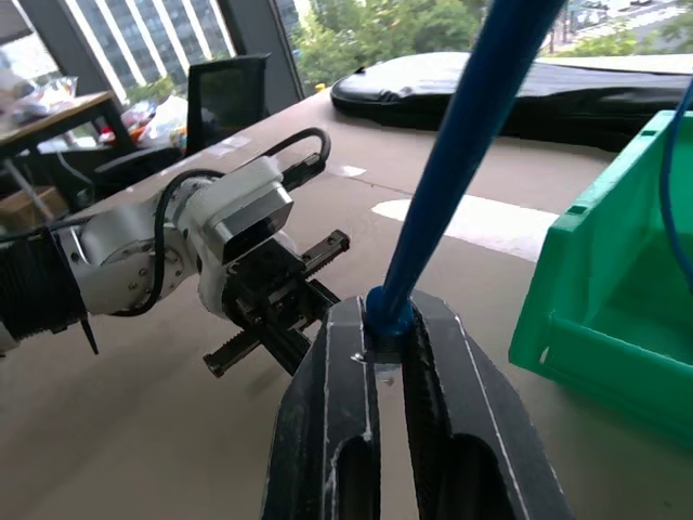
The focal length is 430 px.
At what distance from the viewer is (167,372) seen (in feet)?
0.997

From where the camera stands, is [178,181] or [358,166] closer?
[178,181]

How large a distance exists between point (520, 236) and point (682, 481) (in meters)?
0.180

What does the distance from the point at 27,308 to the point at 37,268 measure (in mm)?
23

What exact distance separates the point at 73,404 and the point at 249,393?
0.142 metres

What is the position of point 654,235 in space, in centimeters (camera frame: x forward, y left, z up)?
(26.8, -20.0, 1.6)

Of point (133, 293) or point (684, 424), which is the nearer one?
point (684, 424)

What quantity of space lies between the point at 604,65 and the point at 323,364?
24.01 inches

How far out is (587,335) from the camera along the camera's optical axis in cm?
17.9

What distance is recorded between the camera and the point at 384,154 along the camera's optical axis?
0.495m

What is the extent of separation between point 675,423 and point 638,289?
0.096 m

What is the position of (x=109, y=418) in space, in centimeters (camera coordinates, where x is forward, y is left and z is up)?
(28.4, 15.5, -10.6)

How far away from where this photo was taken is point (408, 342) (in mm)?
83

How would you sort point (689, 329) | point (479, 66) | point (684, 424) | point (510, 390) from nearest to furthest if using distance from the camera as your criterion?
point (479, 66) → point (510, 390) → point (684, 424) → point (689, 329)

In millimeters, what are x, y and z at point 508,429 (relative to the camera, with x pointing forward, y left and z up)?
(60, -24, -24)

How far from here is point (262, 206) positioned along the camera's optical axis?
0.698ft

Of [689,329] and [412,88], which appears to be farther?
[412,88]

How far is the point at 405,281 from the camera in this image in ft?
0.232

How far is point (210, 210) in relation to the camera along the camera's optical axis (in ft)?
0.674

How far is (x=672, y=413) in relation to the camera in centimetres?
16.9

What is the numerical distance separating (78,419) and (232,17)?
3.692ft

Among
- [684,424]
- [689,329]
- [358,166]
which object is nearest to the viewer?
[684,424]

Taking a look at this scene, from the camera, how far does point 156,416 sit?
0.898 feet
